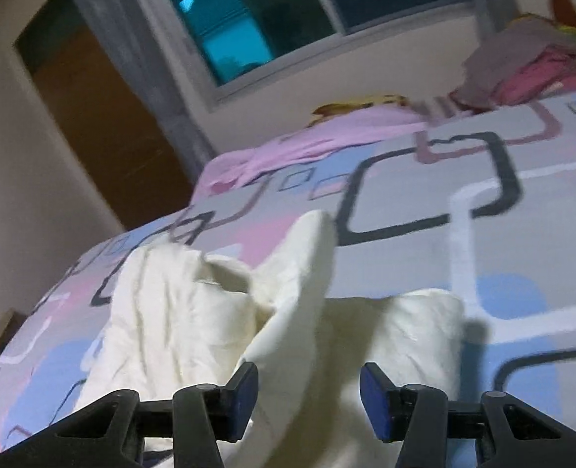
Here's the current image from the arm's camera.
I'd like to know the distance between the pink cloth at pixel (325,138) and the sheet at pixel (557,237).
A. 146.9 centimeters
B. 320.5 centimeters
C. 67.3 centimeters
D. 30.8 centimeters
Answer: C
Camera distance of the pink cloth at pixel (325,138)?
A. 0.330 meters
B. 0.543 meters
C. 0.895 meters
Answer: C
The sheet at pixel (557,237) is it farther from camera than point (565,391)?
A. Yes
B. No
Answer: A
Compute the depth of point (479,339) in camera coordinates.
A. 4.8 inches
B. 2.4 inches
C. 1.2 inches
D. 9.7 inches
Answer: D
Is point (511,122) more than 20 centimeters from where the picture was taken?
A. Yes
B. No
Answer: A
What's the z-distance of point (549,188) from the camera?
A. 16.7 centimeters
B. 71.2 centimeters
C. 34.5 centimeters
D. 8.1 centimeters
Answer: C
